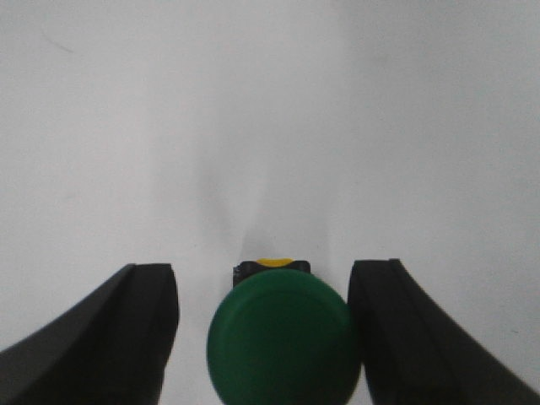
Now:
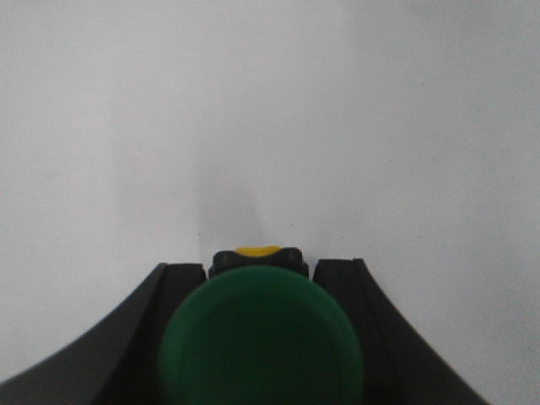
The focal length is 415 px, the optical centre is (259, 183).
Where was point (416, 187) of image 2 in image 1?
[382, 207]
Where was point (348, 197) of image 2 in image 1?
[325, 216]
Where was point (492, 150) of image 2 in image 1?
[446, 176]
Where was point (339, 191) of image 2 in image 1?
[317, 210]
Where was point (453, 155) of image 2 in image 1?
[413, 180]
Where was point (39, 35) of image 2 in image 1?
[64, 80]
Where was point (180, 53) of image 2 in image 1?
[183, 95]
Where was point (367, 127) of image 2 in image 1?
[340, 157]
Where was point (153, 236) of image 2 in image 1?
[158, 250]
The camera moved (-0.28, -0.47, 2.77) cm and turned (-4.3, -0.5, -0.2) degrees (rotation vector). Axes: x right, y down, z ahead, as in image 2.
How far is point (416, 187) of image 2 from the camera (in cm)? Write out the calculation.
In image 1: (382, 207)
Lens distortion: small
Corrected for the turn = (382, 207) rotated by (4.3, 0.5, 0.2) degrees = (386, 176)
Parallax in x = 386 - 416 = -30 px
Pixels from centre = 386 - 259 = 127 px
Depth = (focal length × move right - pixels from centre × move ahead) / parallax = (415 × (-0.28) - 127 × 2.77) / (-30) = (-116.2 - 351.79) / (-30) = -467.99 / (-30) = 15.6 cm
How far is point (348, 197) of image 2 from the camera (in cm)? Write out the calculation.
In image 1: (325, 216)
Lens distortion: small
Corrected for the turn = (325, 216) rotated by (4.3, 0.5, 0.2) degrees = (328, 185)
Parallax in x = 328 - 348 = -20 px
Pixels from centre = 328 - 259 = 69 px
Depth = (focal length × move right - pixels from centre × move ahead) / parallax = (415 × (-0.28) - 69 × 2.77) / (-20) = (-116.2 - 191.13) / (-20) = -307.33 / (-20) = 15.4 cm
